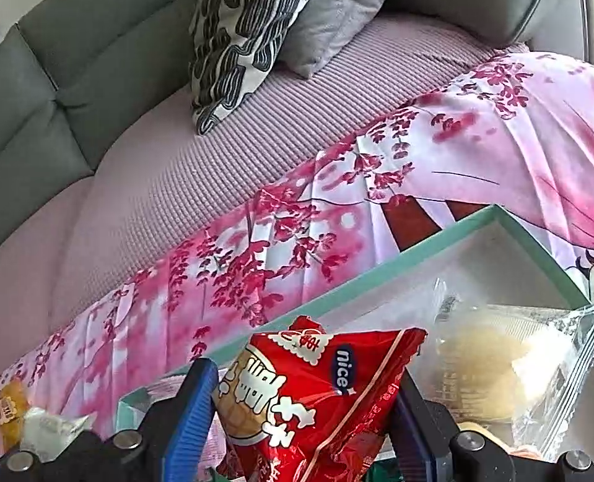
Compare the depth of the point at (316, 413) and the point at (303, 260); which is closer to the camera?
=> point at (316, 413)
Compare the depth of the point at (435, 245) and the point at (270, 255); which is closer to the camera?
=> point at (435, 245)
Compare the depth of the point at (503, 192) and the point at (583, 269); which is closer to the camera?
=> point at (583, 269)
